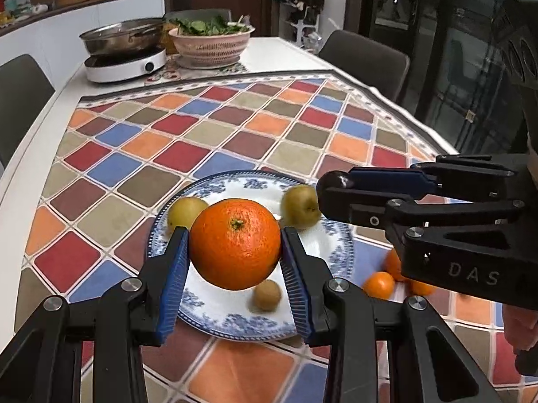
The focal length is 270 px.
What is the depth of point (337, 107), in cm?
55.1
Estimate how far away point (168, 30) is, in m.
0.73
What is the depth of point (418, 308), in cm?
5.9
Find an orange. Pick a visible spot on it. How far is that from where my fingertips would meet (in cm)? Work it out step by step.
Where the fingertips would meet: pixel (234, 236), depth ≈ 13.1 cm
Orange: pixel (233, 238), depth ≈ 9.9 cm
Ahead = object depth - fingertip depth = 9.9 - 13.1 = -3.2 cm
Right of the fingertips ≈ 0.0 cm
Down from the fingertips ≈ -0.7 cm
Total distance = √(ahead² + right² + down²) = √((-3.2)² + 0.0² + (-0.7)²) = 3.3 cm
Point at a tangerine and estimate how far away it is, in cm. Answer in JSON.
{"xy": [391, 265], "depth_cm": 23.0}
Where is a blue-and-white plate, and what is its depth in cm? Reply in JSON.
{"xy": [221, 312], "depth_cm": 21.2}
